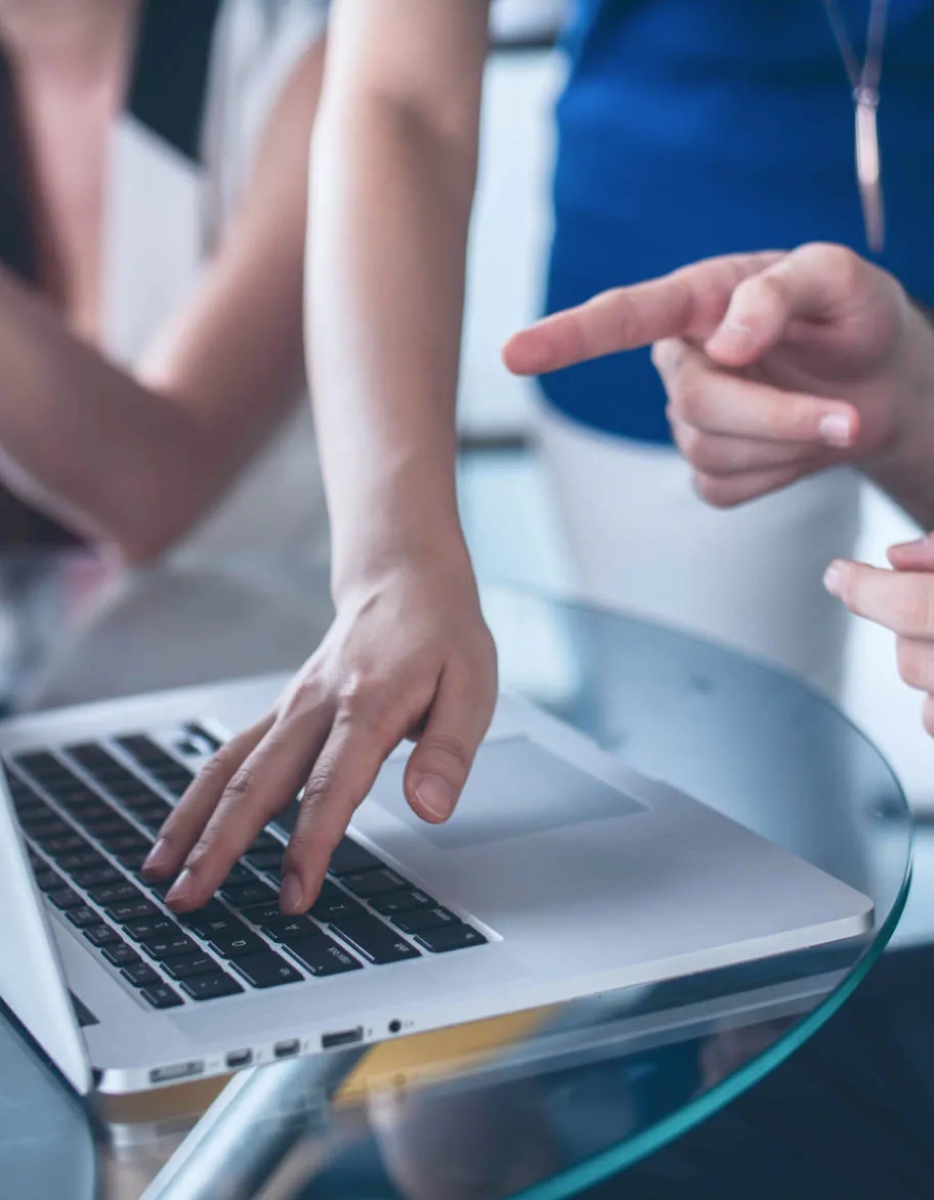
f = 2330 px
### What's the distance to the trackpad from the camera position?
0.732 m

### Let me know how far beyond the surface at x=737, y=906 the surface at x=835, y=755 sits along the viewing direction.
0.182 m

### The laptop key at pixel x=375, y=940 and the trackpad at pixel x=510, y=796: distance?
0.109 m

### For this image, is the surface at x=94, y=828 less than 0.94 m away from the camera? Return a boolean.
true

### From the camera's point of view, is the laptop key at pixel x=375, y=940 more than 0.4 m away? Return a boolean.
true

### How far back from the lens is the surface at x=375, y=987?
0.612 m

